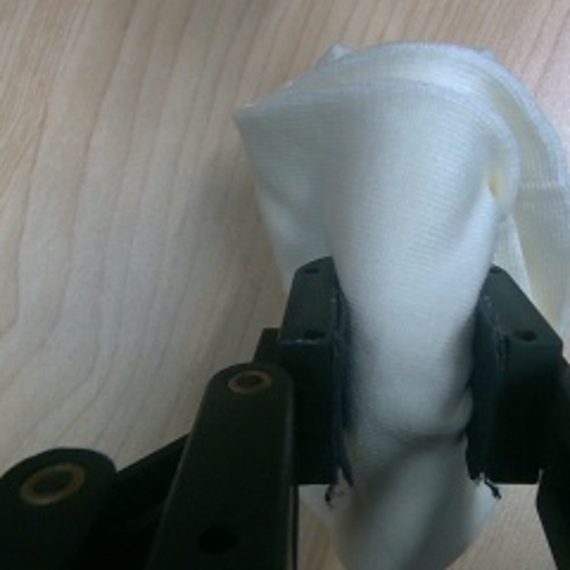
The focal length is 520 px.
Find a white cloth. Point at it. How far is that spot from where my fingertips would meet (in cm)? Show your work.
Where the fingertips would meet: at (393, 319), depth ~ 11.4 cm
White cloth: at (402, 146), depth ~ 8.7 cm
Ahead = object depth - fingertip depth = 8.7 - 11.4 = -2.7 cm
Right of the fingertips ~ -0.1 cm
Down from the fingertips ~ -3.1 cm
Distance = sqrt(ahead**2 + right**2 + down**2) = sqrt((-2.7)**2 + (-0.1)**2 + (-3.1)**2) = 4.1 cm
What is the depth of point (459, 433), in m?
0.09
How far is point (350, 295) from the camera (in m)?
0.09
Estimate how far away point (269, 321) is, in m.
0.14
